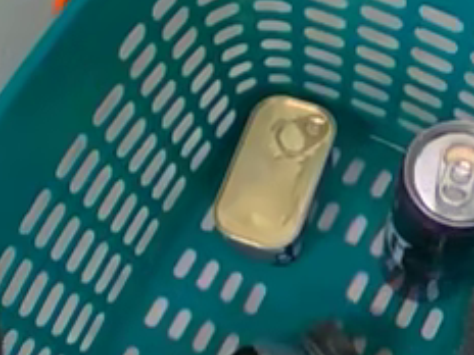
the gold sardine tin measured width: 57 millimetres
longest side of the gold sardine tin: 104 millimetres
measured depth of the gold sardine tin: 494 millimetres
